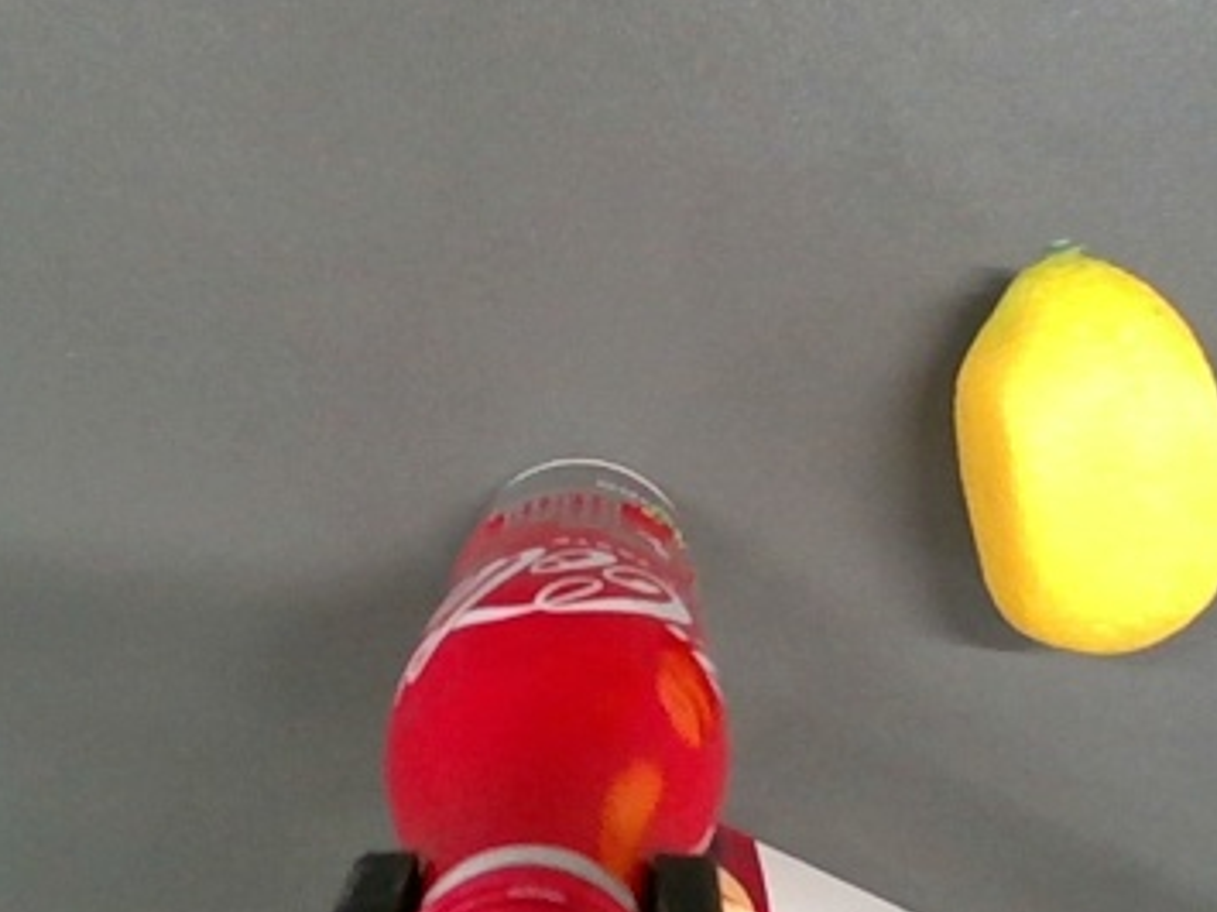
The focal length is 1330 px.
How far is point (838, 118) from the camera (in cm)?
28.7
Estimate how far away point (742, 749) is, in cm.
31.3
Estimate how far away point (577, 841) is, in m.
0.159
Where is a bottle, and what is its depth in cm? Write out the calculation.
Position in the image: (560, 756)
Edges: (396, 826), (711, 836)
Apparent size = sqrt((711 - 396)**2 + (836 - 826)**2) = 315 px
Physical size ~ 4.3 cm
Distance from the camera = focal length * physical size / apparent size = 1330 * 4.3 / 315 = 18.2 cm
